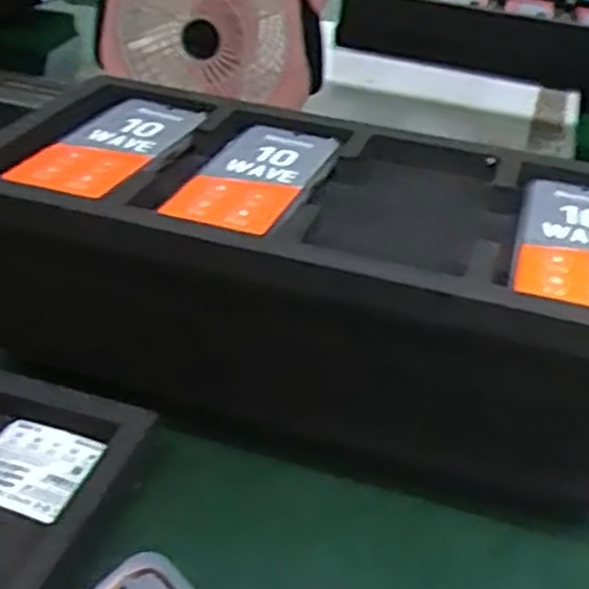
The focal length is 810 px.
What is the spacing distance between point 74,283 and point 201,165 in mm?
136

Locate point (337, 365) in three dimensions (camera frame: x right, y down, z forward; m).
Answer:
(0.027, 0.045, 0.520)

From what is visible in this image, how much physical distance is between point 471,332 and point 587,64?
0.949m

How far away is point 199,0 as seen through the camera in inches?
35.38

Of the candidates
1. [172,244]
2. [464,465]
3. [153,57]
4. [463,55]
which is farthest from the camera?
[463,55]

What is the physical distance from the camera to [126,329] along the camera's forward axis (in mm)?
556

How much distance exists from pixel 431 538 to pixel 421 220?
21.8 cm

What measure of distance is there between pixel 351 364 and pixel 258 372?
71 mm

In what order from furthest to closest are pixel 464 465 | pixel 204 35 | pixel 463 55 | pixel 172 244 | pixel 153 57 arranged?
1. pixel 463 55
2. pixel 153 57
3. pixel 204 35
4. pixel 464 465
5. pixel 172 244

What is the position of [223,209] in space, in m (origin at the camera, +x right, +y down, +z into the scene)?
(-0.047, -0.057, 0.541)

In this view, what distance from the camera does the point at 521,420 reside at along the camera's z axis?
1.644 feet

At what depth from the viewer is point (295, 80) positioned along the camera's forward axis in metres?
0.887

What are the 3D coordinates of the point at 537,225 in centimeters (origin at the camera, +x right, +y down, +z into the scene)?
(16.3, -4.6, 54.2)

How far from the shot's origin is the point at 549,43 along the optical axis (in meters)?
1.259

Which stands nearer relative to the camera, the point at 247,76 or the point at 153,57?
the point at 247,76

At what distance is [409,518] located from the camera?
0.549 metres

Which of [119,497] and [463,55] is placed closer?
[119,497]

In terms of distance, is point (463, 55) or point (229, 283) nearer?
point (229, 283)

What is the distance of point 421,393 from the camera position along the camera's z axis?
0.512 metres

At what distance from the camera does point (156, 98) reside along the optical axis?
664 millimetres

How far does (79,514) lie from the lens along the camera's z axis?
1.674ft

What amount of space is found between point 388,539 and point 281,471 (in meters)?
0.091

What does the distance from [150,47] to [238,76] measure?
0.181 meters
